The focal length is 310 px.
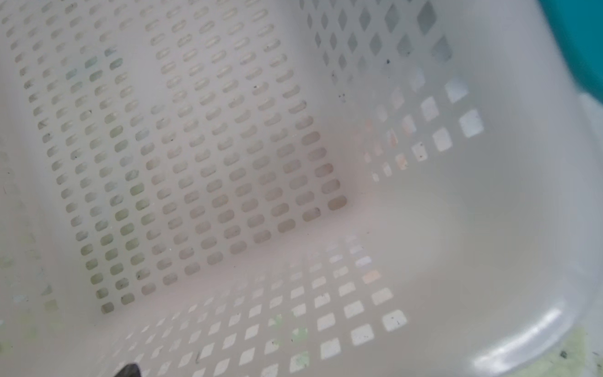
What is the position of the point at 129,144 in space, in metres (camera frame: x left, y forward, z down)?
(0.113, 0.194, -0.027)

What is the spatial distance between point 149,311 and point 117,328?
2.5 centimetres

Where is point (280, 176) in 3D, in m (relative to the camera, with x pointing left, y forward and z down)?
(0.014, 0.186, -0.007)

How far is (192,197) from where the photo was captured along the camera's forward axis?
0.19 meters

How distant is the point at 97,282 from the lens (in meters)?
0.19

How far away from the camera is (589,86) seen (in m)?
0.08

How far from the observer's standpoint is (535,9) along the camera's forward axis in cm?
8.0

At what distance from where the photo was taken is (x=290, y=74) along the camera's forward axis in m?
0.19

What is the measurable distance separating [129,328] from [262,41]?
188 millimetres

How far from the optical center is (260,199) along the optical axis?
0.19 metres

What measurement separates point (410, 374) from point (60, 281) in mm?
216

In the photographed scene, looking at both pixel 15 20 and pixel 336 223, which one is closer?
pixel 336 223

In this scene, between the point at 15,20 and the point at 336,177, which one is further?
the point at 15,20

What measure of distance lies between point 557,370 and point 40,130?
0.34 meters

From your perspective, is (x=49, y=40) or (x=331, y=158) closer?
(x=331, y=158)

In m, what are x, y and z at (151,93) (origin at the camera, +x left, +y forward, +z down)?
(0.098, 0.195, -0.057)

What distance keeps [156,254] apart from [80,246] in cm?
5.5

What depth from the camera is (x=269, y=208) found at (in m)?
0.18

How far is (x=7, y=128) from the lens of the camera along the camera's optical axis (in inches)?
7.75

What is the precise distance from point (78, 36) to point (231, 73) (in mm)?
112

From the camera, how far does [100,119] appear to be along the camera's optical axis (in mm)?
197
